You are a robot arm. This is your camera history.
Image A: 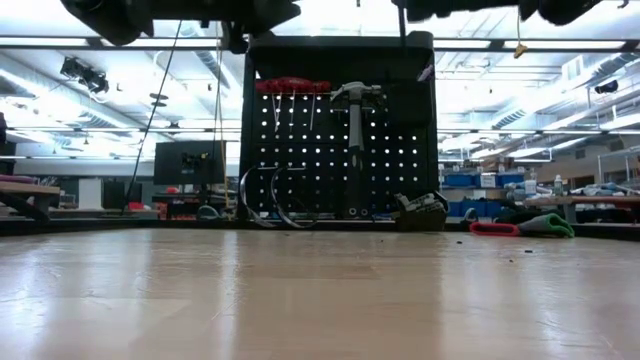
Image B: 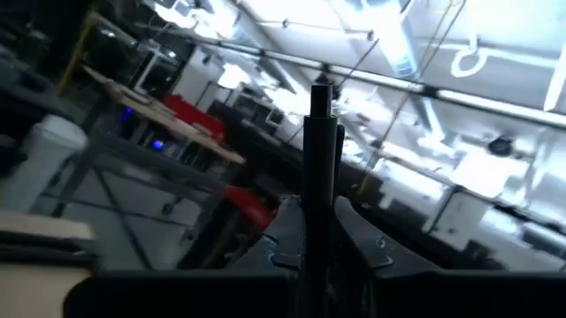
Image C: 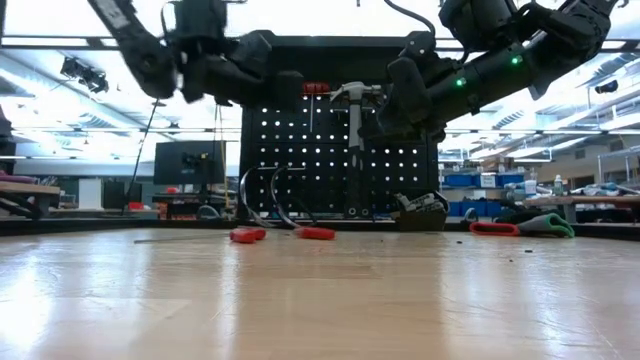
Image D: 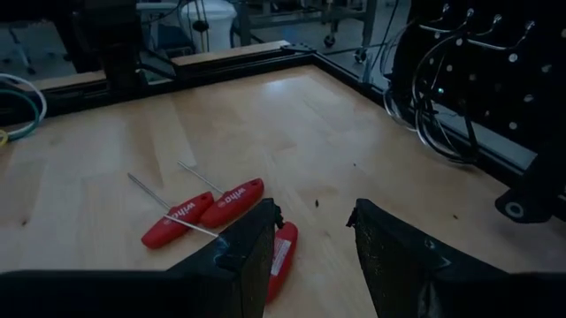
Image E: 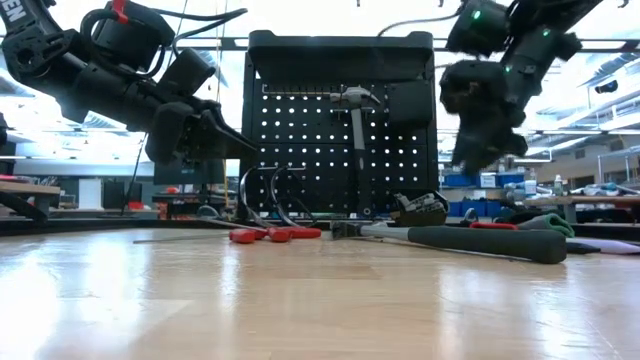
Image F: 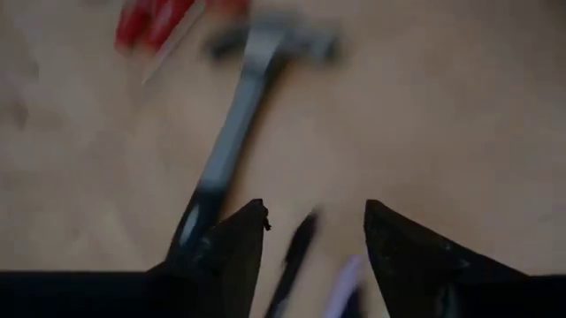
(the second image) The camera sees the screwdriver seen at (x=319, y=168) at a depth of 0.1 m.
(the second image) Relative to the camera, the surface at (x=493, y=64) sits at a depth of 2.4 m.
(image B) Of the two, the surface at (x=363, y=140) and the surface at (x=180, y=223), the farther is the surface at (x=363, y=140).
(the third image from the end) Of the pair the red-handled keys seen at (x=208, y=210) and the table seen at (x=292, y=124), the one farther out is the table.
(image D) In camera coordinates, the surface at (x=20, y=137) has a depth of 0.4 m.
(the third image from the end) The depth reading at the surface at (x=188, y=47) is 2.0 m.
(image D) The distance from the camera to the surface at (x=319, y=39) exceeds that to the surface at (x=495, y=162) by 2.8 m.
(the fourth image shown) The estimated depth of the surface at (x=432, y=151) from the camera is 0.4 m.
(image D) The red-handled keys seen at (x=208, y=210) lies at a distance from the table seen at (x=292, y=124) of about 0.2 m.
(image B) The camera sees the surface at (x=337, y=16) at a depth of 3.1 m.
